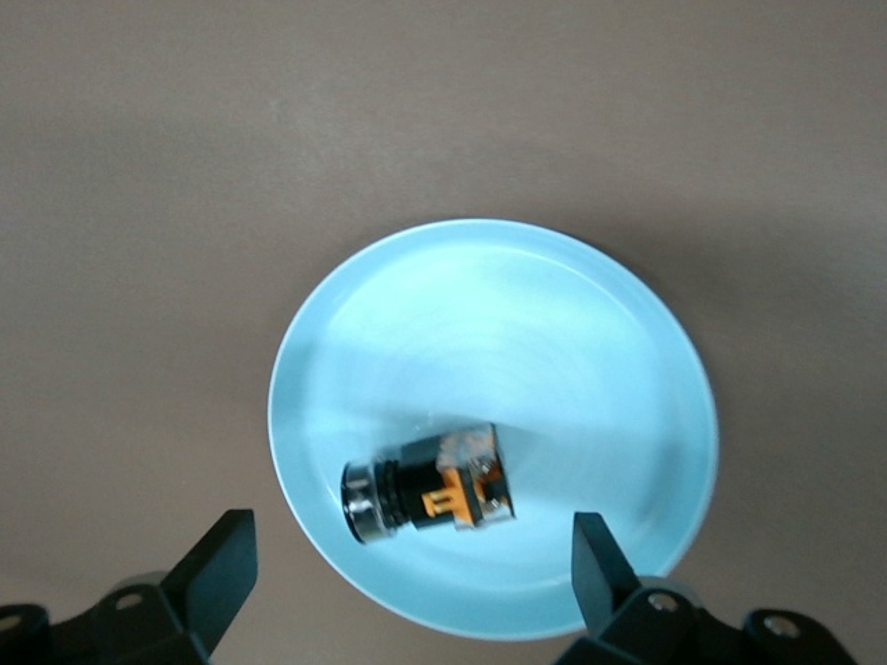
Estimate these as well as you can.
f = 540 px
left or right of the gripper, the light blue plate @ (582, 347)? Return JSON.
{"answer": "right"}
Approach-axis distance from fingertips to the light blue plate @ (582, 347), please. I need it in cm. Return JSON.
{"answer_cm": 5.6}
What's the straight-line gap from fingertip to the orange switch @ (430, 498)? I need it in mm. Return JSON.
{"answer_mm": 44}
